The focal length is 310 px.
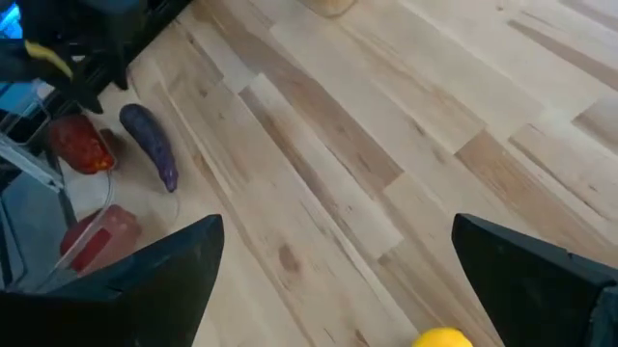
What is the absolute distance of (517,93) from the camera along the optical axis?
29.9cm

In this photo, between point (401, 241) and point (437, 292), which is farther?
point (401, 241)

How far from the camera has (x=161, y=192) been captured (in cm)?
42.5

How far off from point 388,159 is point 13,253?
0.60 m

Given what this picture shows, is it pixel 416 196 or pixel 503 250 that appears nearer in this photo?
pixel 503 250

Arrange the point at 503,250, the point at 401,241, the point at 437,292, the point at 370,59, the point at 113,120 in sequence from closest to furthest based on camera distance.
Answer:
the point at 503,250 < the point at 437,292 < the point at 401,241 < the point at 370,59 < the point at 113,120

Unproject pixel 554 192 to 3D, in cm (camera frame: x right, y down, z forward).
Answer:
(20.6, 1.6, 26.7)

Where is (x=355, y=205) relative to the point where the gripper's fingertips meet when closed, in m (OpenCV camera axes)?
(0.032, 0.015, 0.217)

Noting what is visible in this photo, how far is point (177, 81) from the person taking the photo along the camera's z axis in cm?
47.3

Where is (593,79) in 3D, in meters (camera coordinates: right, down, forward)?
(0.250, -0.085, 0.279)

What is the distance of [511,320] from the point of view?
8.1cm

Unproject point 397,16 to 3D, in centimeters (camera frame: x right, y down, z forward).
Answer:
(9.7, -18.5, 36.7)

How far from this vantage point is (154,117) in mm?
469

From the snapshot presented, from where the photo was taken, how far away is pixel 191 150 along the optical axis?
1.395 ft

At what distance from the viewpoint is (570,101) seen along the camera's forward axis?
11.06 inches

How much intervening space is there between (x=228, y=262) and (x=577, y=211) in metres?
0.34

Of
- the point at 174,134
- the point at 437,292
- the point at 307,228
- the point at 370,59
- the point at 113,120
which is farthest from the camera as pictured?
the point at 113,120

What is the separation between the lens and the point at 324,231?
0.33 metres

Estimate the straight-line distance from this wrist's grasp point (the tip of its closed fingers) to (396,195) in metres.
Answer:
0.22

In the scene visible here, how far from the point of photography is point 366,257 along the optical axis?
308 mm

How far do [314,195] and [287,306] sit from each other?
0.393 feet

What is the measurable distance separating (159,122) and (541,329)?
495 mm

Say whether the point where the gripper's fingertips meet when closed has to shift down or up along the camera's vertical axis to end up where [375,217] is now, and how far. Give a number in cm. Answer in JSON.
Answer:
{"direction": "down", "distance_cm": 2.5}

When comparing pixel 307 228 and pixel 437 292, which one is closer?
pixel 437 292

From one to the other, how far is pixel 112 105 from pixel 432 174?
506 mm

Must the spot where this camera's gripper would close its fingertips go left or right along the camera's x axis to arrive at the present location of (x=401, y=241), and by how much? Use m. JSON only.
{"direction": "right", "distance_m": 0.072}

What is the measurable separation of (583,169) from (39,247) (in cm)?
70.1
